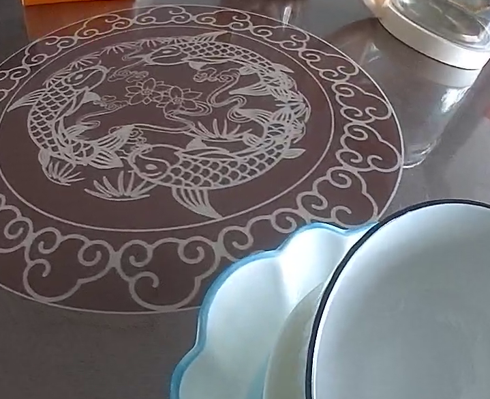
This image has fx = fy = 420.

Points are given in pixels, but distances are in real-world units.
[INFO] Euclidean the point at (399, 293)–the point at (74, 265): 6.6 inches.
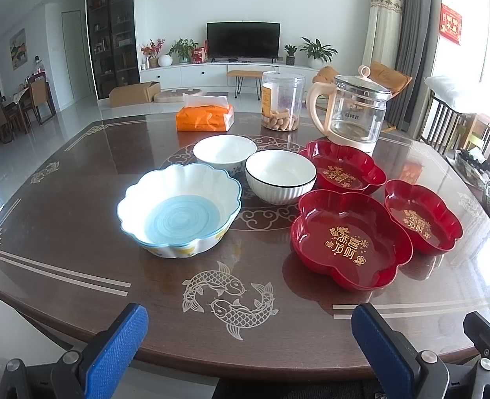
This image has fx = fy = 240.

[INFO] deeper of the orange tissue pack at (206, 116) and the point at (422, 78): The point at (422, 78).
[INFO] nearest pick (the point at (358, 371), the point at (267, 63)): The point at (358, 371).
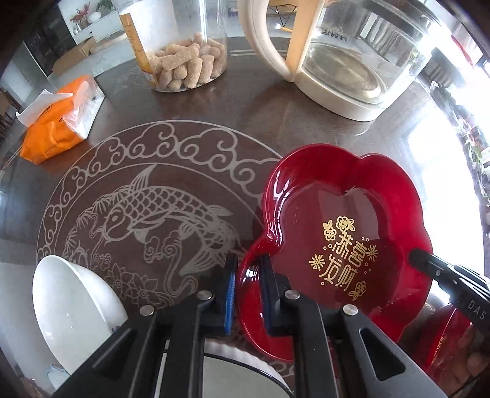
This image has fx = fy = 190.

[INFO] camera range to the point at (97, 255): 5.2 inches.
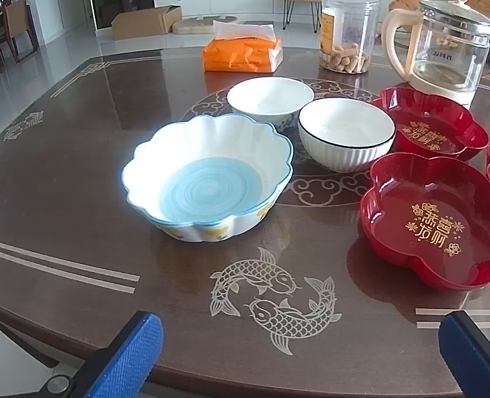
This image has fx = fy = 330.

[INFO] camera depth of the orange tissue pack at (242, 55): 23.1 inches.
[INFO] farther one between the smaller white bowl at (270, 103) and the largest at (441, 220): The smaller white bowl.
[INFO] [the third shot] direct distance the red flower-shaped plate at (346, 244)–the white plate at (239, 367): 4.7 inches.
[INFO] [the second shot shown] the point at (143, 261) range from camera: 11.8 inches.
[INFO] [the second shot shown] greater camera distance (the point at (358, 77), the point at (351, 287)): The point at (358, 77).
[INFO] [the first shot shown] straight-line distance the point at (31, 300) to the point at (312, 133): 8.3 inches.
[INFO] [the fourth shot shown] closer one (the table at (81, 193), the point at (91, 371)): The point at (91, 371).
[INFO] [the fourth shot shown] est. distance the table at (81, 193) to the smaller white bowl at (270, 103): 11.2 inches.
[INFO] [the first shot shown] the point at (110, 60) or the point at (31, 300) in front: The point at (31, 300).
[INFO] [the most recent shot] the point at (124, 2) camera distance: 110.8 inches.
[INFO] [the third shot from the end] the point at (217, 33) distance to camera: 96.1 inches.
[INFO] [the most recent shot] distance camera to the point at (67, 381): 2.6 inches.
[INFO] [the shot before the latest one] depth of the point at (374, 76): 5.9 inches.
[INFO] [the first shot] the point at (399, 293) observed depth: 5.4 inches.
